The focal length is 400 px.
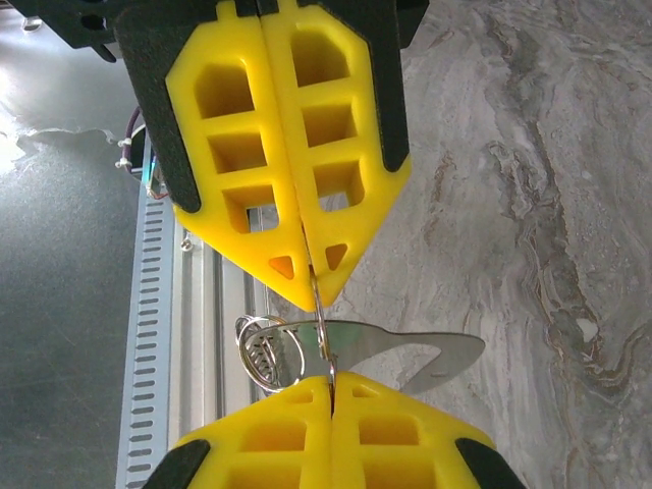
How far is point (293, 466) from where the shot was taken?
5.9cm

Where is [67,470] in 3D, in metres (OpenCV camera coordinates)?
(-0.209, 0.182, 0.318)

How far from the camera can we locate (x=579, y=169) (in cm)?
44.3

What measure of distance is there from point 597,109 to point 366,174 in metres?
0.53

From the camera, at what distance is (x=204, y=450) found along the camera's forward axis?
0.06 metres

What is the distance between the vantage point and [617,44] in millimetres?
533

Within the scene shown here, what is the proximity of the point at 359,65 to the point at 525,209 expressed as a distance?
398 millimetres

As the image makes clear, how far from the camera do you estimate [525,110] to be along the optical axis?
0.48 metres

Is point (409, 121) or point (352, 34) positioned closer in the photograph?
point (352, 34)

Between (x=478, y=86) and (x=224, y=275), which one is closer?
(x=224, y=275)

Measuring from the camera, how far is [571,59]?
0.52 meters

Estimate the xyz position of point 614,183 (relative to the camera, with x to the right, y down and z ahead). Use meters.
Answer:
(0.317, -0.067, 0.435)

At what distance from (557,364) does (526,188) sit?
0.611ft

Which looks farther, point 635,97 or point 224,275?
point 635,97

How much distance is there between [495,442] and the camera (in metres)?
0.32

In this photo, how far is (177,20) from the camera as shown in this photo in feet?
0.24

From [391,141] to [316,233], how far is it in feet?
0.08
